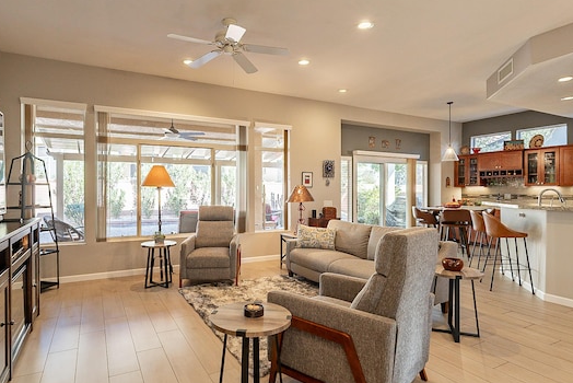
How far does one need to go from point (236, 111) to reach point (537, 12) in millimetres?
4014

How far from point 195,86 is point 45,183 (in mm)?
2573

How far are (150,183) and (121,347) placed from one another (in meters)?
2.18

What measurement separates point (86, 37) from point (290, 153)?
365 cm

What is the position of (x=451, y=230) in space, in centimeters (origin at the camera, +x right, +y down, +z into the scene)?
(357, 85, 759)

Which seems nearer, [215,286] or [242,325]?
[242,325]

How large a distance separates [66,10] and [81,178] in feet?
7.46

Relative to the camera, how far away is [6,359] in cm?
211

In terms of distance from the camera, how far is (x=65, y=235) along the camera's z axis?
14.7ft

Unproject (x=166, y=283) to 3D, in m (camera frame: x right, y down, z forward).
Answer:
(-1.58, 1.22, 4.31)

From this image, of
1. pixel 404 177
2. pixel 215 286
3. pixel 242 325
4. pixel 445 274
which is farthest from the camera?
pixel 404 177

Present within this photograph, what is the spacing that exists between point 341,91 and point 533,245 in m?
3.62

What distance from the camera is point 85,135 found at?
4.53 meters

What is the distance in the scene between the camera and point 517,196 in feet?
26.9

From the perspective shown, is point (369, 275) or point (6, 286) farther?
point (369, 275)

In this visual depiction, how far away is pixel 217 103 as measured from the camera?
5.51 metres

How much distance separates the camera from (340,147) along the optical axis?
706 centimetres

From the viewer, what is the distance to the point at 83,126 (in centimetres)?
453

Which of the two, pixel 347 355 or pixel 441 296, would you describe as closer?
pixel 347 355

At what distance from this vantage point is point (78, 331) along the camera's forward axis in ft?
9.65

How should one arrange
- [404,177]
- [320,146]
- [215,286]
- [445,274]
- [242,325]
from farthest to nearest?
1. [404,177]
2. [320,146]
3. [215,286]
4. [445,274]
5. [242,325]

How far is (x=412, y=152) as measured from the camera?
8842 millimetres

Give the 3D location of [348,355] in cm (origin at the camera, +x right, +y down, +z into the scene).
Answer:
(33, 88, 183)
